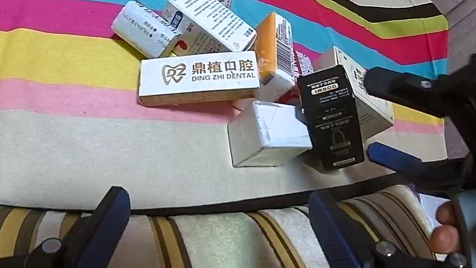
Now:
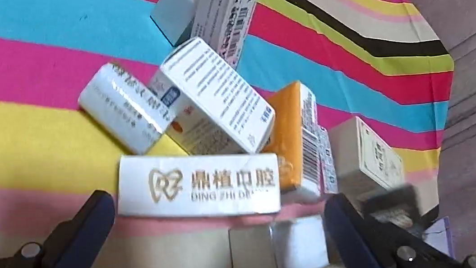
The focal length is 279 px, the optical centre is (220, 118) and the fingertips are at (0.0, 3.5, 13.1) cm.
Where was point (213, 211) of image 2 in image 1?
[208, 87]
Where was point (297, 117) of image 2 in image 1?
[273, 33]
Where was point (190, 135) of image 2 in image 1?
[193, 49]
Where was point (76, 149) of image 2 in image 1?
[110, 60]
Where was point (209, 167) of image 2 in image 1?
[204, 60]
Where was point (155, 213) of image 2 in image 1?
[166, 92]
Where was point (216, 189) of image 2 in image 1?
[210, 73]
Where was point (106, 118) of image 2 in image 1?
[132, 34]
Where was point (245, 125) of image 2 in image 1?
[231, 36]
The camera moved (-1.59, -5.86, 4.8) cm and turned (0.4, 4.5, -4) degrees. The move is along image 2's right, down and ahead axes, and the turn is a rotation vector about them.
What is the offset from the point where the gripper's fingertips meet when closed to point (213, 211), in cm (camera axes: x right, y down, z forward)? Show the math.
Same point in image 1: (208, 87)
Lens distortion: small
Corrected for the turn = (208, 87) rotated by (-0.4, -4.5, 4) degrees = (188, 87)
Parallax in y = 87 - 211 = -124 px
Pixels from centre = 87 - 118 = -31 px
Depth = (focal length * move down - pixels from centre * move ahead) / parallax = (279 * (-5.86) - (-31) * 4.8) / (-124) = (-1634.94 - (-148.8)) / (-124) = -1486.14 / (-124) = 12.0 cm
Right of the camera = (x - centre x) * depth / focal length = (213 - 220) * 12.0 / 279 = -0.3 cm
Down from the camera = (y - centre y) * depth / focal length = (211 - 118) * 12.0 / 279 = 4.0 cm
From the fingertips = (right, down, depth) - fingertips = (-0.3, 4.0, 12.0) - (0.0, 3.5, 13.1) = (-0.3, 0.5, -1.1) cm
Between the fingers? yes
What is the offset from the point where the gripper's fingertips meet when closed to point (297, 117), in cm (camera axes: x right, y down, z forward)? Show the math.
Same point in image 1: (273, 33)
Lens distortion: small
Corrected for the turn = (273, 33) rotated by (-0.4, -4.5, 4) degrees = (256, 39)
Parallax in y = 39 - 117 = -78 px
Pixels from centre = 39 - 118 = -79 px
Depth = (focal length * move down - pixels from centre * move ahead) / parallax = (279 * (-5.86) - (-79) * 4.8) / (-78) = (-1634.94 - (-379.2)) / (-78) = -1255.74 / (-78) = 16.1 cm
Right of the camera ~ 4.6 cm
Down from the camera ~ 0.0 cm
From the fingertips = (right, down, depth) - fingertips = (4.6, 0.0, 16.1) - (0.0, 3.5, 13.1) = (4.6, -3.5, 3.0) cm
Between the fingers? no
